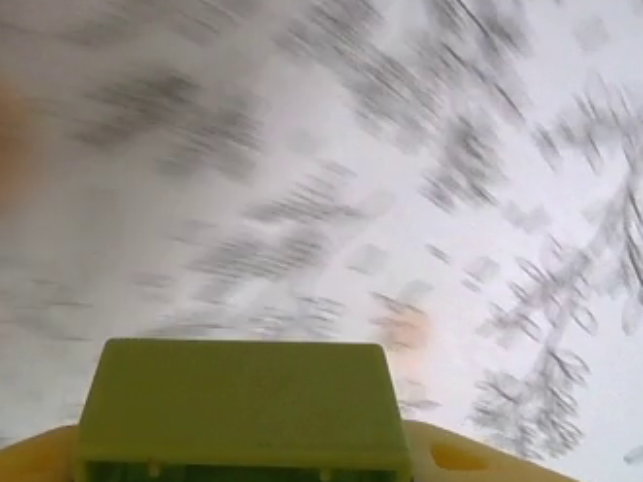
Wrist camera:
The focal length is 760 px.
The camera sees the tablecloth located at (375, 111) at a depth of 0.149 m.
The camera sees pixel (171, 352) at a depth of 0.084 m.
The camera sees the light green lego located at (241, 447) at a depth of 0.071 m.
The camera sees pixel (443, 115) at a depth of 0.151 m.
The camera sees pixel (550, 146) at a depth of 0.154 m.
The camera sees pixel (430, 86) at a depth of 0.149 m.
